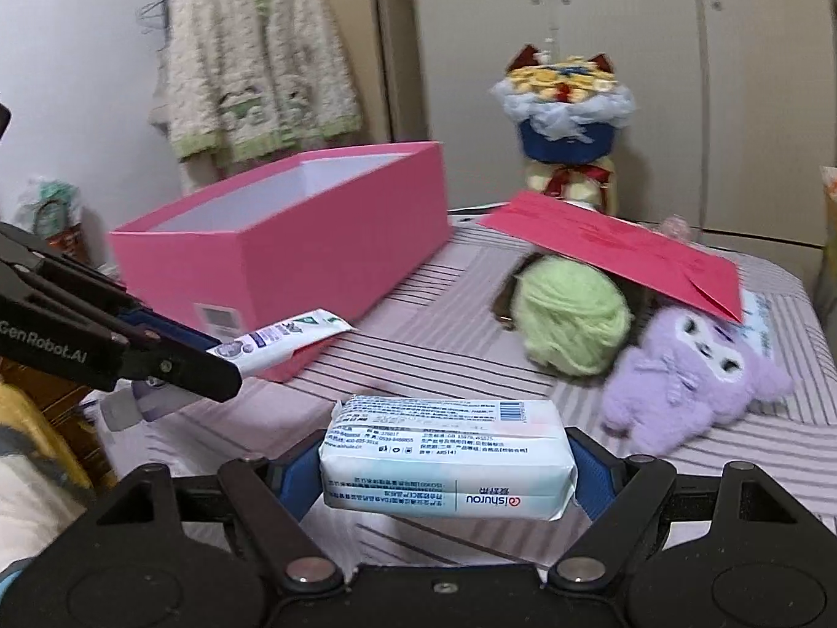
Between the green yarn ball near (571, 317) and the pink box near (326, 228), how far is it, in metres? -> 0.178 metres.
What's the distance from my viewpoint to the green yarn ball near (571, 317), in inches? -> 9.7 inches.
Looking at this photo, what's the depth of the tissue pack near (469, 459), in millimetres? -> 121 millimetres.
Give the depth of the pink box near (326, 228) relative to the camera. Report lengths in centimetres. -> 31.0 centimetres.
